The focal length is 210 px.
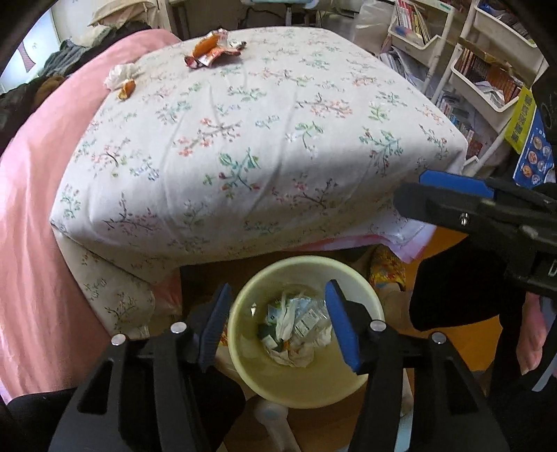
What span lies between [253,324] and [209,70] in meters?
0.472

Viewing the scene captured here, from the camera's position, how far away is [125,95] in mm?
201

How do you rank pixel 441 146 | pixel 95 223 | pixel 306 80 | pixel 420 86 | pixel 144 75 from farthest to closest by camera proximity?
pixel 420 86 > pixel 144 75 > pixel 306 80 > pixel 441 146 > pixel 95 223

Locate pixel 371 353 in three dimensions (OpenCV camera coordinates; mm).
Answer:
(33, 42, 62)

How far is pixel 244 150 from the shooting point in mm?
148

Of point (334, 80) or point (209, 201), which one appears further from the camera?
point (334, 80)

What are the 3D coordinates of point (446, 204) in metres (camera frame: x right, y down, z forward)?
(0.072, -0.012, 0.070)

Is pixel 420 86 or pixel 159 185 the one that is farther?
pixel 420 86

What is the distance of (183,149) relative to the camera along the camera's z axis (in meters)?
0.149

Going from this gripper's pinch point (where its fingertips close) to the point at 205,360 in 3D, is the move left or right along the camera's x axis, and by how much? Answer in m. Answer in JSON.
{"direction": "left", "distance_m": 0.026}

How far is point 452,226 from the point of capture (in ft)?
0.231

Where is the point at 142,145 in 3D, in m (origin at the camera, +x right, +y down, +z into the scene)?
(-0.124, -0.081, 0.155)

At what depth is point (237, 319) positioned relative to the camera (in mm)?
262

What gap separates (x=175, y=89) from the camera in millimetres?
204

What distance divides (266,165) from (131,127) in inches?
6.56

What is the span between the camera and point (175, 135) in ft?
0.520

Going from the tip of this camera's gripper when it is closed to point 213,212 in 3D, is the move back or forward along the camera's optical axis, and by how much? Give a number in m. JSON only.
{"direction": "forward", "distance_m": 0.036}

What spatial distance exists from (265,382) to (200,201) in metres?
0.260

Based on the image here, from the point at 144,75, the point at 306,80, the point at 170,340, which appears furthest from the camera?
the point at 144,75

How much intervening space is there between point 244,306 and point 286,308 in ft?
0.603

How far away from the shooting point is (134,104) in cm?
19.5

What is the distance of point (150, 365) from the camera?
60mm

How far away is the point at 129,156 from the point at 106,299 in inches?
6.59

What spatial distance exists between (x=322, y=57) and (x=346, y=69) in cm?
5.5

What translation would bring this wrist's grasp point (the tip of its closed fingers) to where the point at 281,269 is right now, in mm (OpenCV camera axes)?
(4, 15, 163)

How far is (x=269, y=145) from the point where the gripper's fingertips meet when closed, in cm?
10.2

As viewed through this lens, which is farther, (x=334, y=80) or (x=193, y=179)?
(x=334, y=80)
